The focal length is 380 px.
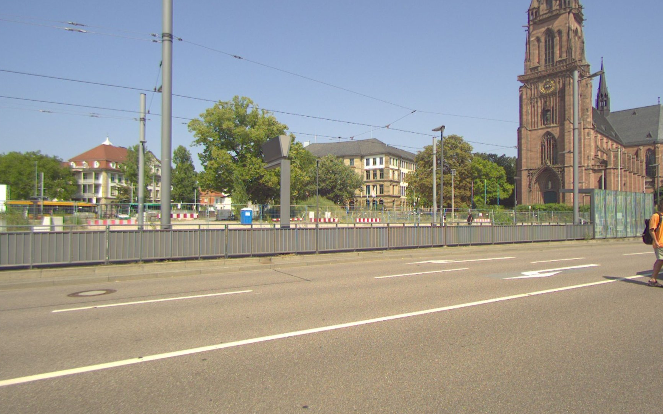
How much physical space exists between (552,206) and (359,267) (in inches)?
2966

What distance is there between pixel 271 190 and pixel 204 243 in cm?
5728

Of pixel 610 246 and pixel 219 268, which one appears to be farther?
pixel 610 246

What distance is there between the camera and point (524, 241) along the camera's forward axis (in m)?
17.3

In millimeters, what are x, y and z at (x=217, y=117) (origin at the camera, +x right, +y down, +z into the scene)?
(-18973, -14282, 62619)

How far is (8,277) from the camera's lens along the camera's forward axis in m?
8.02

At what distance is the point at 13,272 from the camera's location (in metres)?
8.21

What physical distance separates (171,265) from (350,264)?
15.3 feet

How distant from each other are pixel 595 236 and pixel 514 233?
708 centimetres

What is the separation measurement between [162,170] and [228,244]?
256 cm

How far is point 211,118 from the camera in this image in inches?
2456

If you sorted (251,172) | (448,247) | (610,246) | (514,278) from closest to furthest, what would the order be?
(514,278), (448,247), (610,246), (251,172)

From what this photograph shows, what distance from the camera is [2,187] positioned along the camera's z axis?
35744 millimetres

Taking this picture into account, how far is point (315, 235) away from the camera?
1197 centimetres

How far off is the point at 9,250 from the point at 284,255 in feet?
20.9

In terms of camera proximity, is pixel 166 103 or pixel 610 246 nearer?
pixel 166 103

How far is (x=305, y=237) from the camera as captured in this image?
11.8 meters

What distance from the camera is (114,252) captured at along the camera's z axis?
928 centimetres

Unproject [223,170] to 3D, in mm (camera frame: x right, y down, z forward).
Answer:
(-17094, -5571, 59932)

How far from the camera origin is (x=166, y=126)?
32.7ft

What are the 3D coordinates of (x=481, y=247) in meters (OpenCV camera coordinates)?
(6.07, 1.56, 15.05)

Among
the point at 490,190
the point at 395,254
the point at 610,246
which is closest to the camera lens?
the point at 395,254

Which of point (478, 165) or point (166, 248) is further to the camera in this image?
point (478, 165)
